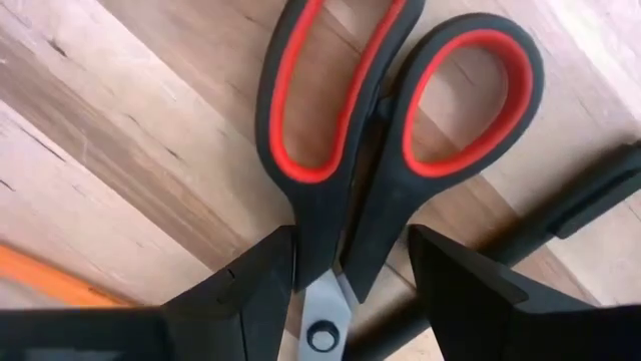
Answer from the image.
Question: Depth reading at the pivot at (x=323, y=336)?
Answer: 0.105 m

Question: For this image, determine the depth of the scissors at (x=386, y=150).
Answer: 0.087 m

Question: Give me the depth of the surface at (x=618, y=99).
Answer: 0.091 m

Question: What's the range from the camera to the surface at (x=415, y=129)?
Answer: 0.094 m

Question: Can you tell how far the surface at (x=185, y=164) is from the camera?
Answer: 0.097 m

Question: Let me know the depth of the surface at (x=262, y=88).
Answer: 0.082 m

